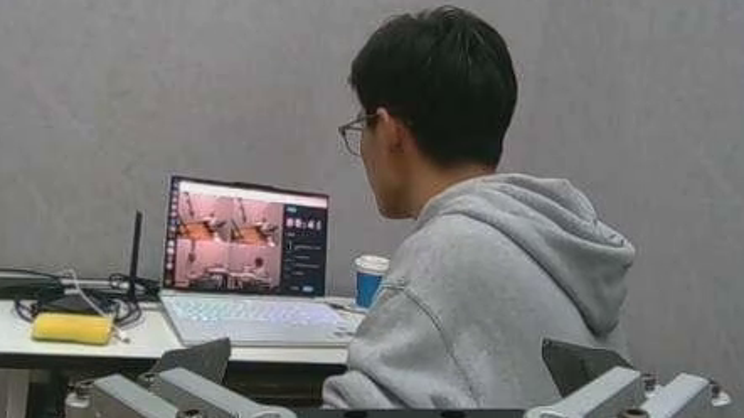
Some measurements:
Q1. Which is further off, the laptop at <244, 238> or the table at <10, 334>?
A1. the laptop

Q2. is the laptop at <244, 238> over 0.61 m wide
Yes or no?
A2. no

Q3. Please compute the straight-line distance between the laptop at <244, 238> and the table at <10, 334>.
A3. approximately 0.483 m

